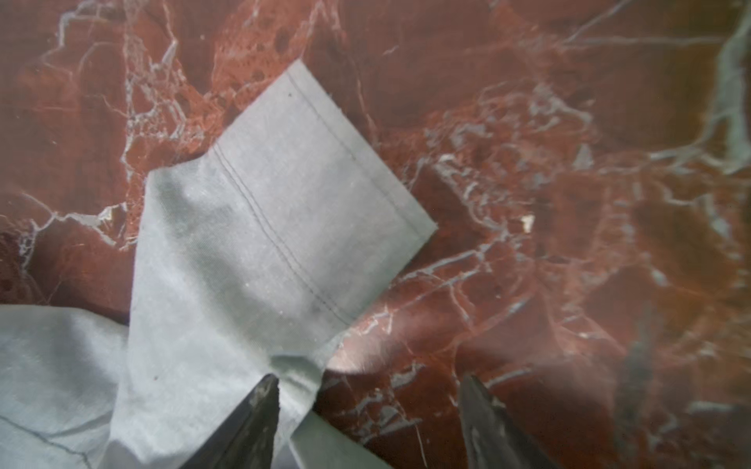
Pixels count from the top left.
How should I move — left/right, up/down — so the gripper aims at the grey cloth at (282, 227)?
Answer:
3.6 centimetres left and 3.7 centimetres up.
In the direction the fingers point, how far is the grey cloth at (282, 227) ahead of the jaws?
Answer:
4.7 centimetres.
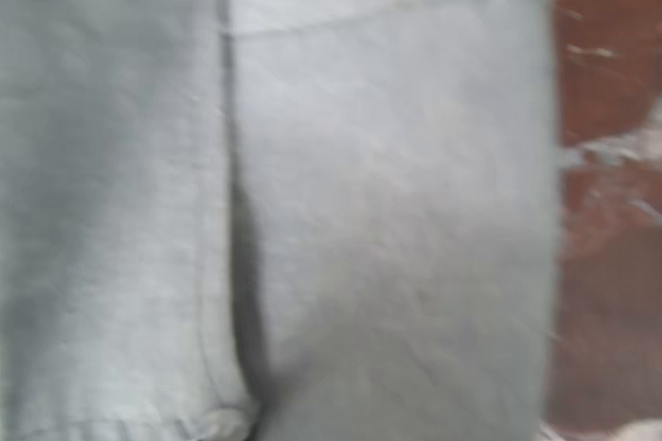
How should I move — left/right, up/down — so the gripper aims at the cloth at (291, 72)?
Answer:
0.5 centimetres left and 7.8 centimetres up.
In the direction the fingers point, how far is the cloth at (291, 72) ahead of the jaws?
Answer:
2.6 centimetres.
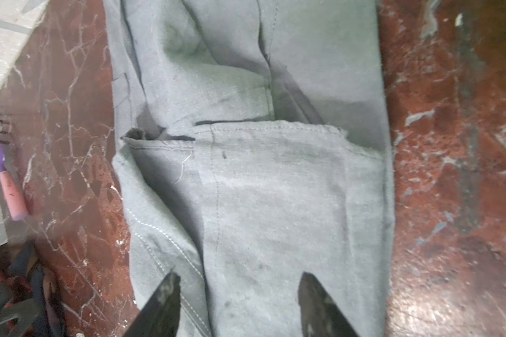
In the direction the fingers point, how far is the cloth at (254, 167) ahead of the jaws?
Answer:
8.0 centimetres.
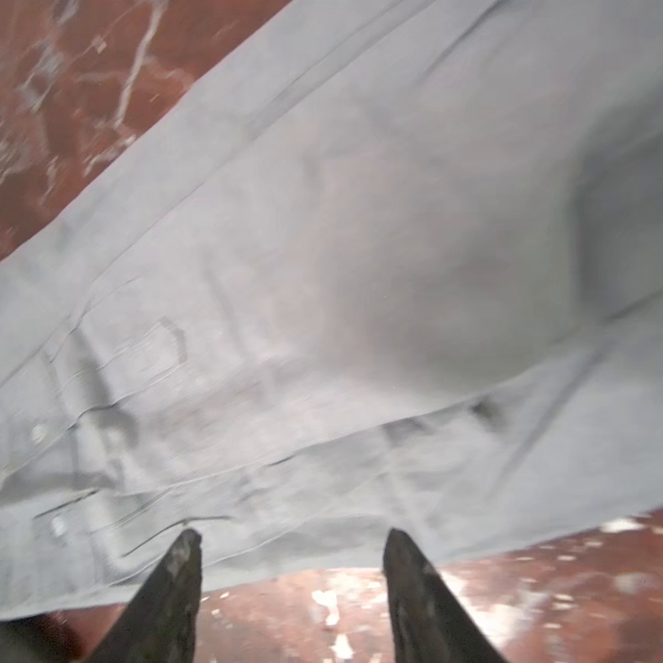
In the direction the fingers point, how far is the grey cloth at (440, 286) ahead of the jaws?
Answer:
9.5 centimetres.
